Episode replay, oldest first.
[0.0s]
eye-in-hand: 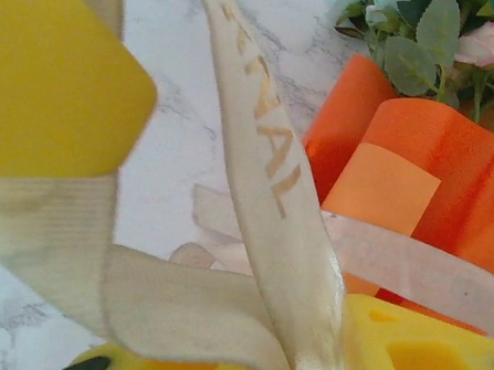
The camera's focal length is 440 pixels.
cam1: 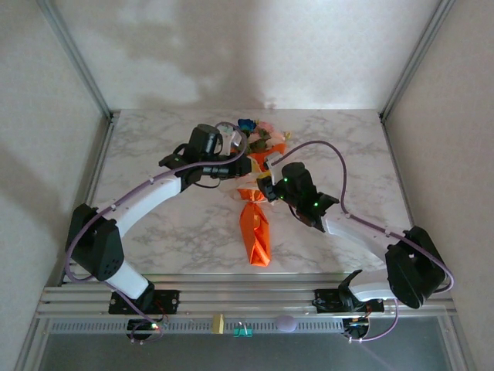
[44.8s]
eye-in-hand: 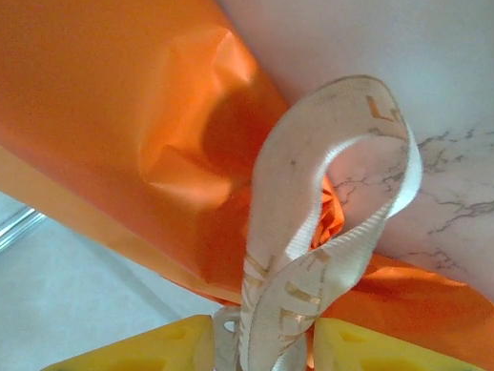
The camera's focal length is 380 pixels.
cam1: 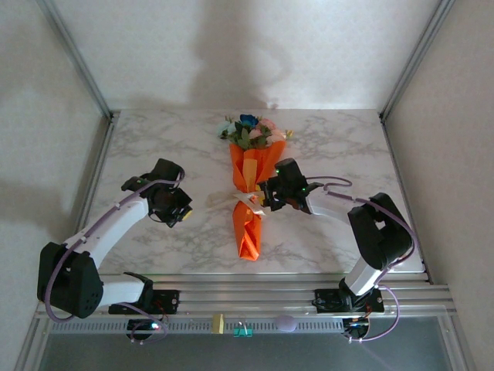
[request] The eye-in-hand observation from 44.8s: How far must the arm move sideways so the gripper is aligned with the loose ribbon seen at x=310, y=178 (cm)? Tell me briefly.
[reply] Around 1.0 cm to the right.
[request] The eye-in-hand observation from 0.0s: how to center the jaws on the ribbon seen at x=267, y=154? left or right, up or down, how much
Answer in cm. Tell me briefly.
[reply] Adjust 0.7 cm to the left and 4.1 cm up.
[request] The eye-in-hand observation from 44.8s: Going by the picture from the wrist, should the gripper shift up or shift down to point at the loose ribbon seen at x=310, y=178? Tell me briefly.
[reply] Head up to aim at the loose ribbon seen at x=310, y=178.
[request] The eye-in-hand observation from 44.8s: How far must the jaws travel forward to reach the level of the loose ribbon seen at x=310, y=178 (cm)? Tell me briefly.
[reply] Around 1.0 cm to go.
